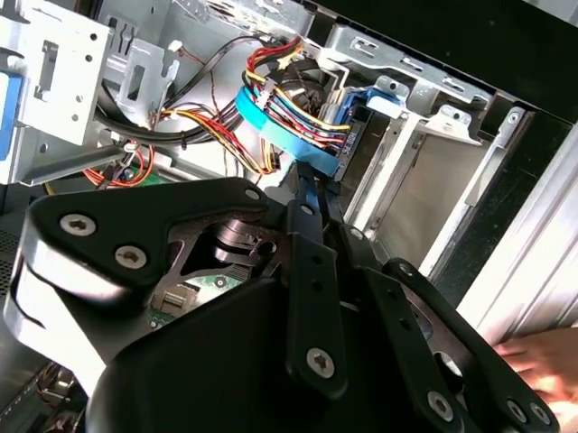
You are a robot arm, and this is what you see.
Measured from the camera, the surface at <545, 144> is 17 cm away.
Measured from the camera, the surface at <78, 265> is 6 cm away.
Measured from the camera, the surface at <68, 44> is 17 cm away.
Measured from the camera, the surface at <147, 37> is 28 cm away.
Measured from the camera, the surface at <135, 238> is 7 cm away.
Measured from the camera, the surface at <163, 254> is 7 cm away.
